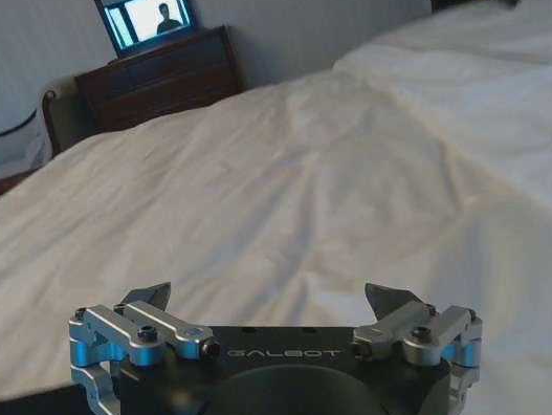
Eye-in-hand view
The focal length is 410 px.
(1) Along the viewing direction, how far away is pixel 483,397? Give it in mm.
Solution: 270 mm.
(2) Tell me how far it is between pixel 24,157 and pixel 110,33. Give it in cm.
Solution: 120.3 cm.
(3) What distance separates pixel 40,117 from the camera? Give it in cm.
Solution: 278.9 cm.
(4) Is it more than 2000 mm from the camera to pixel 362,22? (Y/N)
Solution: Y.
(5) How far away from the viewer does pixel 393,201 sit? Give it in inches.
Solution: 20.0 in.
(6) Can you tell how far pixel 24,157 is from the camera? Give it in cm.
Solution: 308.8 cm.
